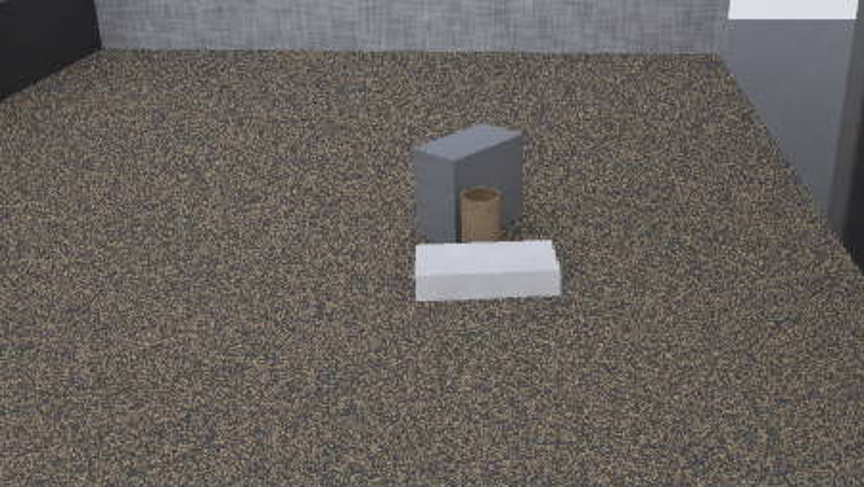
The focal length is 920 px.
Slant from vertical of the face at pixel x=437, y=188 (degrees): 0
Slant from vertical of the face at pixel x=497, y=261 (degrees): 89
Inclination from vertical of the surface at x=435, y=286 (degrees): 0
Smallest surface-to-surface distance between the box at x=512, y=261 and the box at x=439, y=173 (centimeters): 3
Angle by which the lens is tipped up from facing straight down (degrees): 65
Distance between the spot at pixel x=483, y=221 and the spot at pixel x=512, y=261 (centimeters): 5
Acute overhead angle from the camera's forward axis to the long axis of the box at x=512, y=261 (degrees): 90
